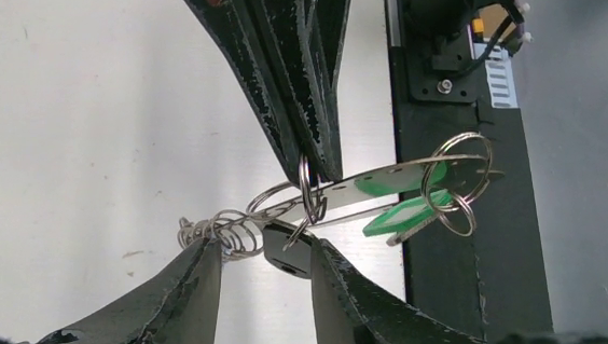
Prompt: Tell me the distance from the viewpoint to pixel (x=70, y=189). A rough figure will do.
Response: approx. 38cm

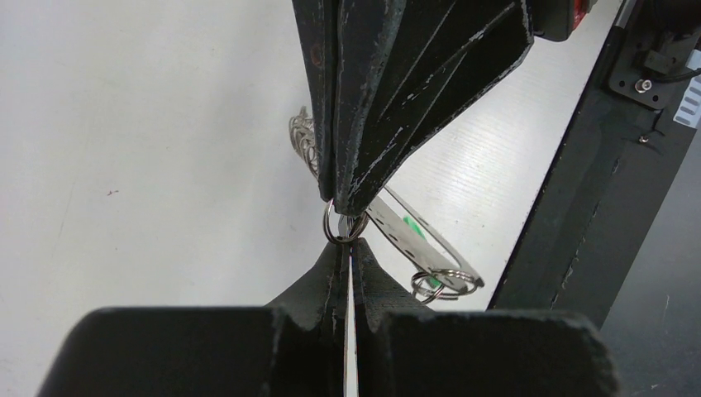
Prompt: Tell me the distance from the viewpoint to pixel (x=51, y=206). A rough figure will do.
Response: approx. 36cm

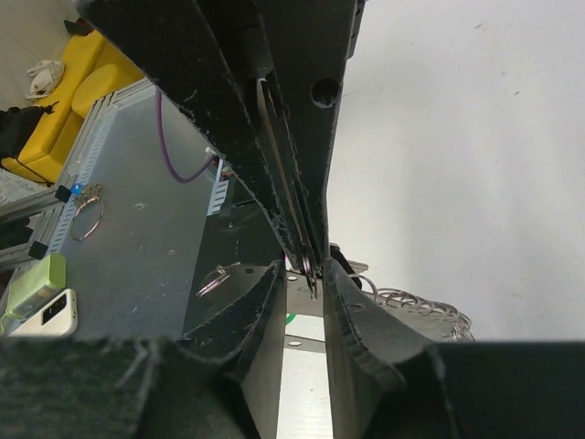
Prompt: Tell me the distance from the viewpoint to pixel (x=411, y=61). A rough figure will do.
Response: approx. 52cm

